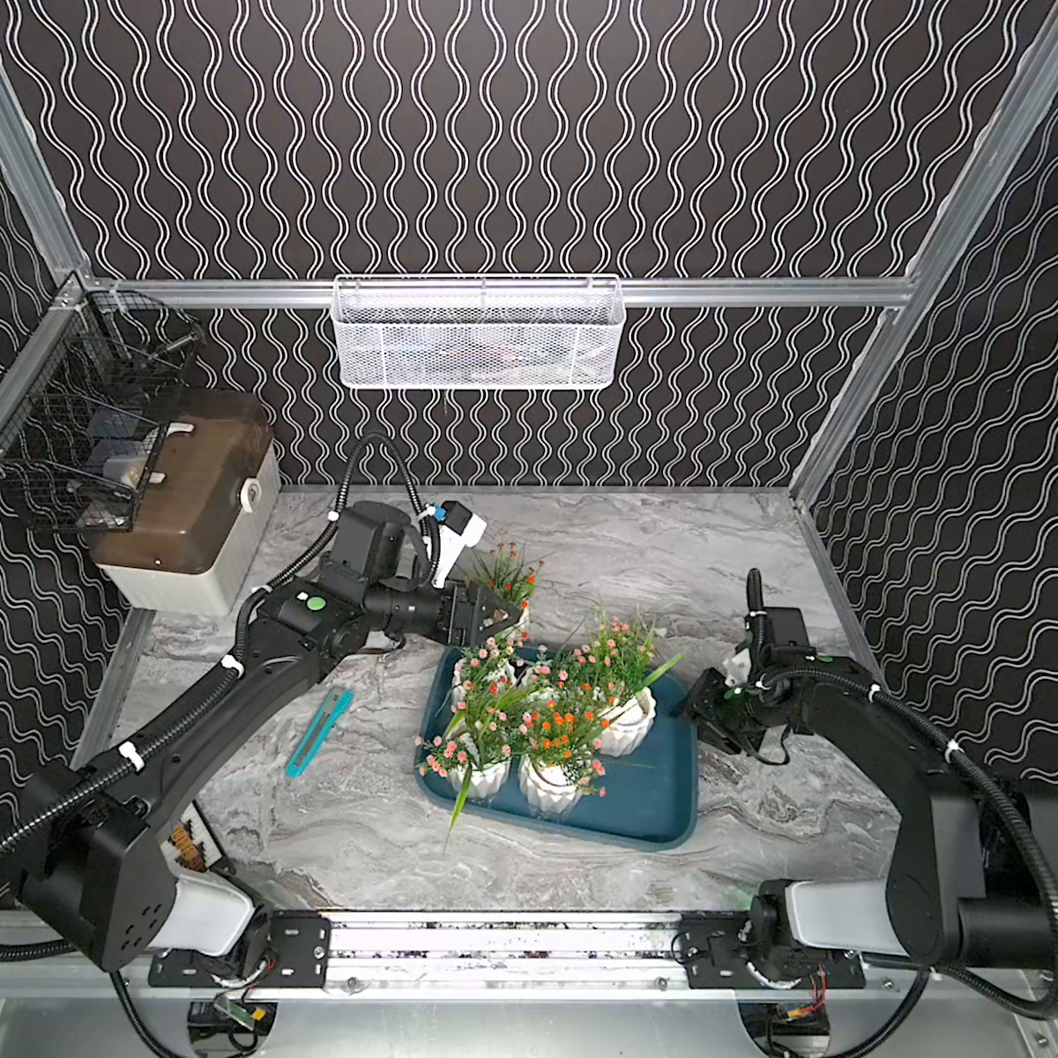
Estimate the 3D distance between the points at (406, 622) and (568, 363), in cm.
46.4
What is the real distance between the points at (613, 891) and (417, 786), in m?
0.271
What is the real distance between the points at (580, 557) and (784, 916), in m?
0.607
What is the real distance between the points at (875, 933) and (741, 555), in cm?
70.3
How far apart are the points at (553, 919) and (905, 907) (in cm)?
42.1
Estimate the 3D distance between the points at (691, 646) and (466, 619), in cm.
50.6
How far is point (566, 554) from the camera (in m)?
1.150
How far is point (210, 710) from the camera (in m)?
0.480
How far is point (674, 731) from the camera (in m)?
0.920
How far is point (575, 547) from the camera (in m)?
1.151
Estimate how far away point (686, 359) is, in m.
1.061
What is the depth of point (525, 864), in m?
0.823
